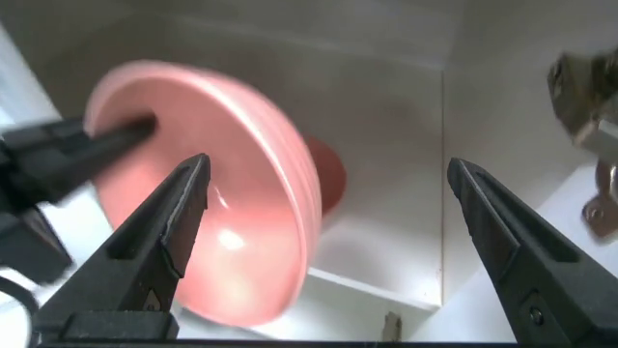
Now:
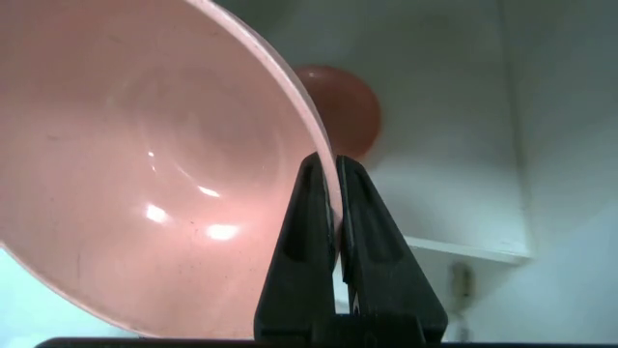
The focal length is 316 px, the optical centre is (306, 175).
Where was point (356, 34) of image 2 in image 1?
[336, 107]
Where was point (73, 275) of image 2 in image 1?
hidden
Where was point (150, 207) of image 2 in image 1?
hidden
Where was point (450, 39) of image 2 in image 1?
[407, 127]
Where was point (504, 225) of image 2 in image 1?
[425, 280]
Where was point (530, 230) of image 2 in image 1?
[443, 286]
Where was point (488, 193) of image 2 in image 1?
[417, 254]
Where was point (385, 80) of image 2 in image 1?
[353, 150]
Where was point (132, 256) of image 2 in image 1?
hidden
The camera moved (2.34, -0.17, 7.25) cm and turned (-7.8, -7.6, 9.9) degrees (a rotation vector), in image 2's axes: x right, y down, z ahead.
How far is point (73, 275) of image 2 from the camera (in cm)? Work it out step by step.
Match in image 1: hidden, so can't triangulate
Depth ≈ 14.5 cm
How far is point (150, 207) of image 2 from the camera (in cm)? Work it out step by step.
Match in image 1: hidden, so can't triangulate
Depth ≈ 16.6 cm
